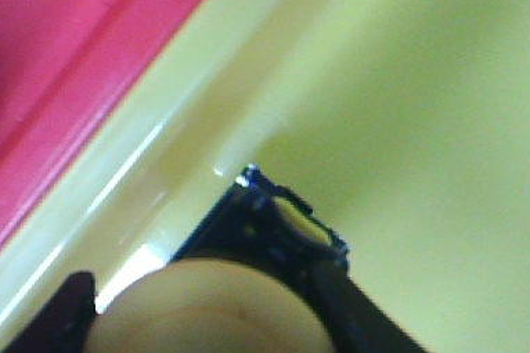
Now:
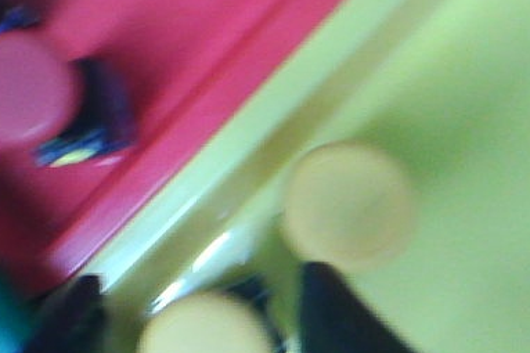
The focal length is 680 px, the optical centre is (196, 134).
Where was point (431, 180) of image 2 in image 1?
[370, 195]
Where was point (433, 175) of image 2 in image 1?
[373, 187]
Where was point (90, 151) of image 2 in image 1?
out of view
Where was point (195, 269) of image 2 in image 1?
hidden
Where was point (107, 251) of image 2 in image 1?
out of view
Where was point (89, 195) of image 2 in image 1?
out of view
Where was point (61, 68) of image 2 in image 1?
out of view
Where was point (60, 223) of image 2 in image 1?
out of view
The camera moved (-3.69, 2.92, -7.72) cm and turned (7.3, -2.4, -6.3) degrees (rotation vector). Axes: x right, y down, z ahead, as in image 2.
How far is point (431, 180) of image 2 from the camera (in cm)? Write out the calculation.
Same point in image 1: (370, 195)
Lens distortion: small
With the camera's turn undone = (370, 195) rotated by (-7.3, 2.4, 6.3) degrees = (392, 306)
Disparity in y = 306 - 180 = 126 px
Pixels from centre = 306 - 134 = 172 px
Depth = (focal length * move down - pixels from centre * move ahead) / disparity = (680 * 2.92 - 172 * (-7.72)) / 126 = (1985.6 - (-1327.84)) / 126 = 3313.44 / 126 = 26.3 cm
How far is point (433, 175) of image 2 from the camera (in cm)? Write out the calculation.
Same point in image 1: (373, 187)
Lens distortion: small
With the camera's turn undone = (373, 187) rotated by (-7.3, 2.4, 6.3) degrees = (396, 298)
Disparity in y = 298 - 175 = 123 px
Pixels from centre = 298 - 134 = 164 px
Depth = (focal length * move down - pixels from centre * move ahead) / disparity = (680 * 2.92 - 164 * (-7.72)) / 123 = (1985.6 - (-1266.08)) / 123 = 3251.68 / 123 = 26.4 cm
